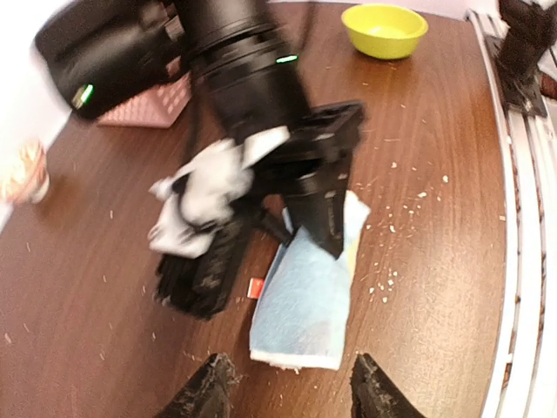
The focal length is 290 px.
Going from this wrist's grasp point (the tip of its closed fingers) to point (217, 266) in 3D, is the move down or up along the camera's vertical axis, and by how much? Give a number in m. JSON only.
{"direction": "up", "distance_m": 0.033}

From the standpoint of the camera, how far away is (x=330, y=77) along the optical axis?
0.345 meters

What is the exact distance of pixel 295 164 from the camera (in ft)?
0.476

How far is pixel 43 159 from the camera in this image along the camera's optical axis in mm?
332

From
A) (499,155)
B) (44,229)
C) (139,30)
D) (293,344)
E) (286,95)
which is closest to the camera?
(139,30)

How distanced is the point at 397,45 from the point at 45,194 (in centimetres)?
55.7

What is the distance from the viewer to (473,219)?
0.757 feet

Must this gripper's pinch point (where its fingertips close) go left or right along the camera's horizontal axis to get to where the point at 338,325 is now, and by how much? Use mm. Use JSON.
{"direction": "right", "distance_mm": 32}

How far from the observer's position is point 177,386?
0.691 ft

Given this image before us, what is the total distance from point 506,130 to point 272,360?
0.343 m

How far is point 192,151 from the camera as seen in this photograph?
0.325 m

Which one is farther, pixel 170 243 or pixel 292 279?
pixel 292 279

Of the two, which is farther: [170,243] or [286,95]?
[286,95]

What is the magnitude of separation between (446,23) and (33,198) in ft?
2.437

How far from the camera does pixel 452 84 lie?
1.017 feet

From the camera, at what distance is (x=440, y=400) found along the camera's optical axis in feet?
0.564

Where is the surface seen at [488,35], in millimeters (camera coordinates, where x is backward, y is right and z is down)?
(-345, 341, -307)

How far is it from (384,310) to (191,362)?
16.5 centimetres

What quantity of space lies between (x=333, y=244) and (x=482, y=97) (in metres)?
0.295

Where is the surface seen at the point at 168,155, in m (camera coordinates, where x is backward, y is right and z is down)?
(-0.331, -0.143, -0.076)

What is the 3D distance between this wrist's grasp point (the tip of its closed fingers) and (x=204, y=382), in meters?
0.032

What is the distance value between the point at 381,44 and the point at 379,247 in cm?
25.8

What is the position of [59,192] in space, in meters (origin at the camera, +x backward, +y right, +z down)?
(-0.351, -0.342, -0.038)

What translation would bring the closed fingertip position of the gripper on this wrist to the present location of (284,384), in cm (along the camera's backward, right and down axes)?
(-10.8, -0.2, 7.5)

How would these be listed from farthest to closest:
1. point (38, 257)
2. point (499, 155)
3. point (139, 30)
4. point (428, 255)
point (38, 257) → point (499, 155) → point (428, 255) → point (139, 30)

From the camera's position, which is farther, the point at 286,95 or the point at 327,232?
the point at 327,232

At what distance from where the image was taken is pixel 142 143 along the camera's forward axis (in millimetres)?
353
